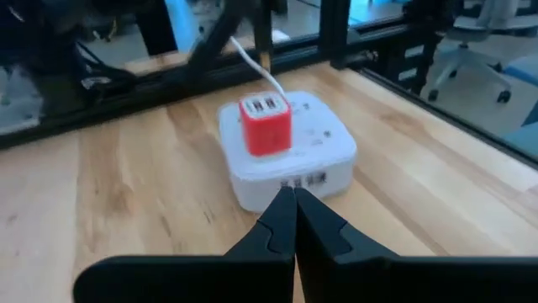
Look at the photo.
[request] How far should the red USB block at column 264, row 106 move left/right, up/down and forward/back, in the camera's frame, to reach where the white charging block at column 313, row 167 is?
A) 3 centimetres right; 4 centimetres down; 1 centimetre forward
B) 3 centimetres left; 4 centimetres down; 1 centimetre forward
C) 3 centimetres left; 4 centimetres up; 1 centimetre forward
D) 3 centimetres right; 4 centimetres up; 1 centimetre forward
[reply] A
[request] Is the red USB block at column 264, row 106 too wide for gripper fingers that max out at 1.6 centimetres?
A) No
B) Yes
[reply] B
